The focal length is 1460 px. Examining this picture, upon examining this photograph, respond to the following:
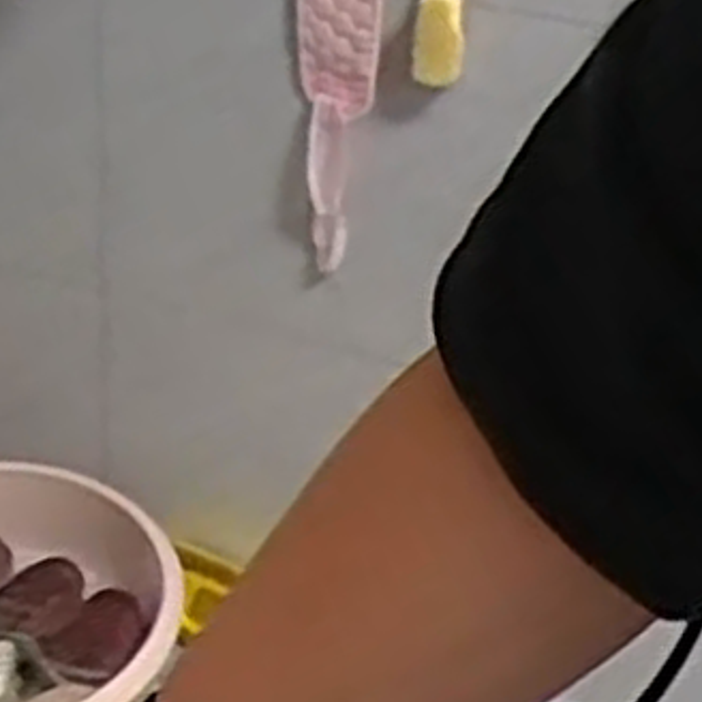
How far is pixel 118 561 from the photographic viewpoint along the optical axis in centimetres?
150.2

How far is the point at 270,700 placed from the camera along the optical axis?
0.414 metres

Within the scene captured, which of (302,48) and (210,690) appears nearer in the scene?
(210,690)

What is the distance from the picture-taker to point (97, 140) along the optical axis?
1.415 meters

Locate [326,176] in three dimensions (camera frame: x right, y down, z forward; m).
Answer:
(-0.022, -0.155, 1.294)

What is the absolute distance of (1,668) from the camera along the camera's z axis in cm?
142.7

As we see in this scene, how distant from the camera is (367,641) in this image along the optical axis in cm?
40.5

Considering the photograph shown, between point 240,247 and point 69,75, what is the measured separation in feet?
0.796

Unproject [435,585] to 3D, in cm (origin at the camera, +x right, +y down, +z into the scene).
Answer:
(2.2, 6.2, 40.1)

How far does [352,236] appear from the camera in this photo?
1292 mm

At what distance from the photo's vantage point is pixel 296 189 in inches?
52.82

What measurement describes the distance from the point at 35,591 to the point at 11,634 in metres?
0.053

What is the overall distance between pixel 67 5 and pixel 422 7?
33.4 centimetres

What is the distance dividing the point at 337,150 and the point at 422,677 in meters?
0.903

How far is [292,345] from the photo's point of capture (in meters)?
1.356

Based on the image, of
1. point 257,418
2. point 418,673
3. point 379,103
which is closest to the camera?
point 418,673

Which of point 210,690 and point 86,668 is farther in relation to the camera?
point 86,668

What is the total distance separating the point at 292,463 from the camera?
1.372 m

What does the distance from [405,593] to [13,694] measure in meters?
1.097

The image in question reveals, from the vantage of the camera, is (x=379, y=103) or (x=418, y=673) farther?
(x=379, y=103)

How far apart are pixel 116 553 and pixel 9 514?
0.391 ft

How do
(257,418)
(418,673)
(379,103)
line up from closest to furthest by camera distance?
(418,673)
(379,103)
(257,418)

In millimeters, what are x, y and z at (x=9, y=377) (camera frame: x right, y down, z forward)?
(-370, 29, 1574)
